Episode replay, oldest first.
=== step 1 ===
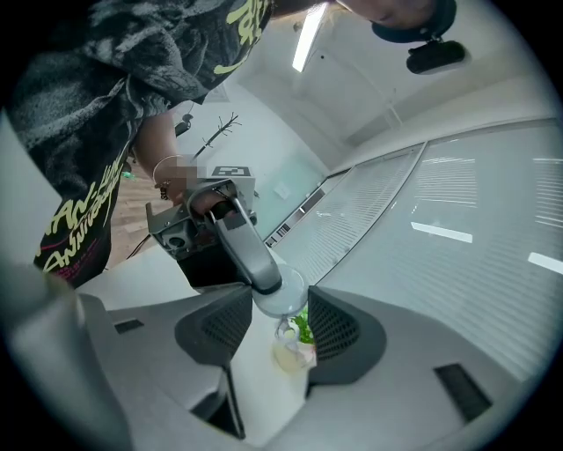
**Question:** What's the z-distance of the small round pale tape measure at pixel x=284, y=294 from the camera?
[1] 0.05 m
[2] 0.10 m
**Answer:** 2

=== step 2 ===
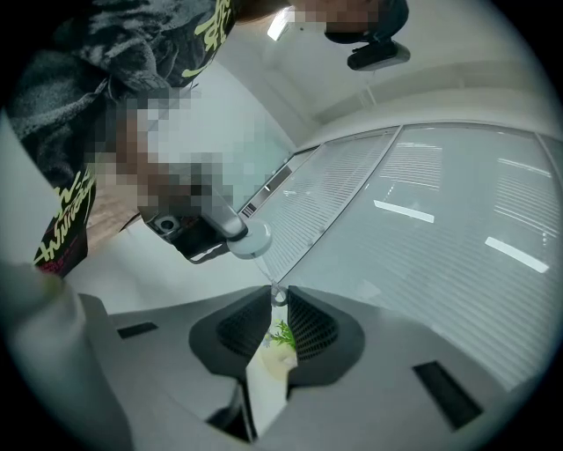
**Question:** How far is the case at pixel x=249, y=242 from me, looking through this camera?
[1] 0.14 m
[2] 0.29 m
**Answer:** 1

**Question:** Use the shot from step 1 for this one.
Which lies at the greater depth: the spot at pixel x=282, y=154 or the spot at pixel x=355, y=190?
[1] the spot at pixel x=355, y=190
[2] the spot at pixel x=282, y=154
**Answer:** 2

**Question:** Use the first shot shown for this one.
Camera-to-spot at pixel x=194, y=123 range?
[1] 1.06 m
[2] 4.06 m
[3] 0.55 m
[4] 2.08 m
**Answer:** 4

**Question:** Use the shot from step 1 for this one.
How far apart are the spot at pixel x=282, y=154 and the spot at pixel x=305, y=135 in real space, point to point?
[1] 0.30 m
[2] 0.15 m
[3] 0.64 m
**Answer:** 3

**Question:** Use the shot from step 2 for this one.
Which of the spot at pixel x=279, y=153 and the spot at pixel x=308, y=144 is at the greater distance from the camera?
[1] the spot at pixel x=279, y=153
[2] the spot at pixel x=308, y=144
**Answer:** 1

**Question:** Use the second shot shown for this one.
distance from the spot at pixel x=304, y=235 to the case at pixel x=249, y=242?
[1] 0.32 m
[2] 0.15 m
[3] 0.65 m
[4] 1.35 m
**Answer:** 3

